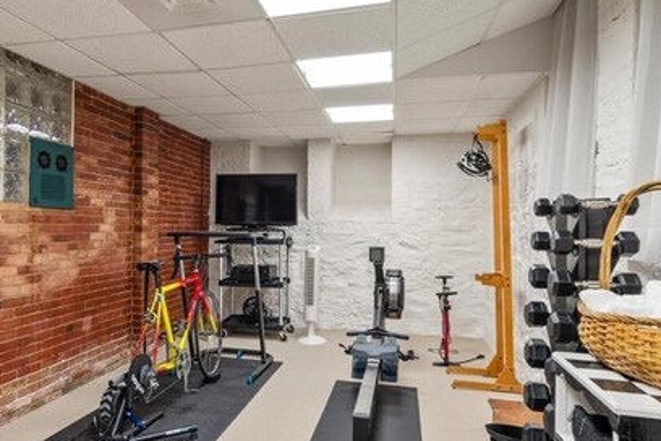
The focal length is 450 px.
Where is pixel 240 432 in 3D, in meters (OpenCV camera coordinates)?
(-0.62, 1.42, 2.91)

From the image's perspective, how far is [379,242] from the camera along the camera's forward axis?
6.01 metres

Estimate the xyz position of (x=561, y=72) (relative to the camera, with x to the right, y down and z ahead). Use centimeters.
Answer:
(138, -90, 294)

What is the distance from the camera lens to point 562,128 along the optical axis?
2902mm

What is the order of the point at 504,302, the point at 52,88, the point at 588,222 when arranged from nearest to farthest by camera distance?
the point at 588,222
the point at 52,88
the point at 504,302

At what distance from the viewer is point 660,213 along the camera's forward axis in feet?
5.60

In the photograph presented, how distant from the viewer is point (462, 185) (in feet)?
19.2

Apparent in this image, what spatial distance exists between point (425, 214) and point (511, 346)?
222 cm

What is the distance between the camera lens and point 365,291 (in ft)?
19.8

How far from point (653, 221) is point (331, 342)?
4.10m

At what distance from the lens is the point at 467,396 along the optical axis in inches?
149

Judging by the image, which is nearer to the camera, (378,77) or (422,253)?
(378,77)

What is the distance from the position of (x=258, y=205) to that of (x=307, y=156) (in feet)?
3.73

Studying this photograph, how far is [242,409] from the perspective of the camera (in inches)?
130

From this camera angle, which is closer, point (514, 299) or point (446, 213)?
point (514, 299)

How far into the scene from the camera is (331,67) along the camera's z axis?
346 cm

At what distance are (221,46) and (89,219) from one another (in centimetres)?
198

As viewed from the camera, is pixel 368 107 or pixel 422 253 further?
pixel 422 253

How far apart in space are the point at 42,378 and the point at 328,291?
3658 mm

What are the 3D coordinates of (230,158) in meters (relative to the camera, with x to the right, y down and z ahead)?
(-1.46, -0.89, 6.30)

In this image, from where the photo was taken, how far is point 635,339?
45.6 inches

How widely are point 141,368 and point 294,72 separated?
2453 millimetres

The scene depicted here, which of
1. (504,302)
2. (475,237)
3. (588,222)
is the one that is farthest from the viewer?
(475,237)
